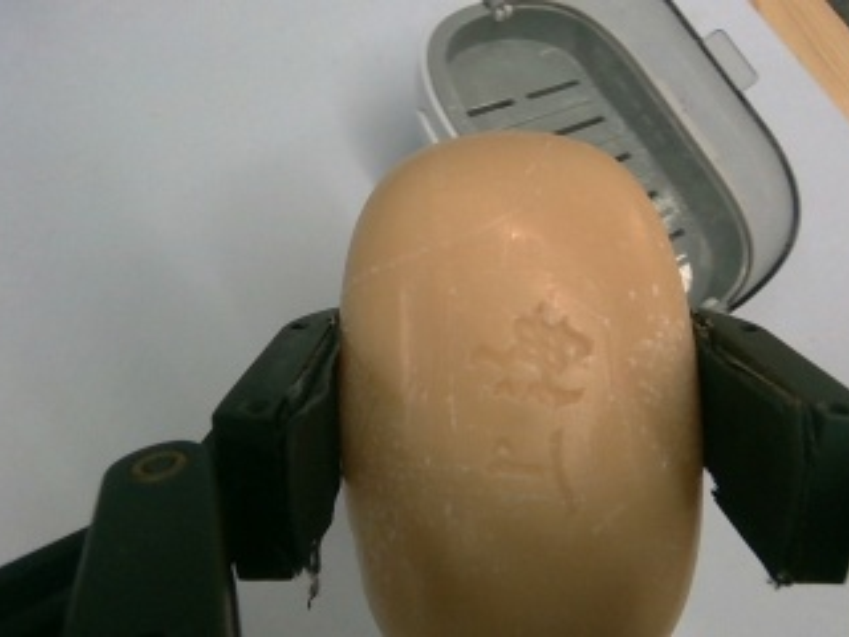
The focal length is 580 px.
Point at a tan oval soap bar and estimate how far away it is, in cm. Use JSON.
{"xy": [521, 420], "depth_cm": 7.0}
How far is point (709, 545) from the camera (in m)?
0.199
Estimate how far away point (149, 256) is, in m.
0.198
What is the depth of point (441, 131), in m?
0.170
